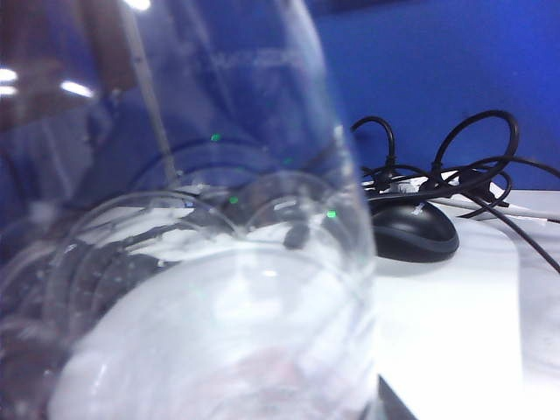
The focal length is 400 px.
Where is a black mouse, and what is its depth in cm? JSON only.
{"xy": [413, 232], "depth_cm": 27.8}
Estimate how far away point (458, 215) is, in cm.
34.8
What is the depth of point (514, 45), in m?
0.387
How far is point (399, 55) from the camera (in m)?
0.453
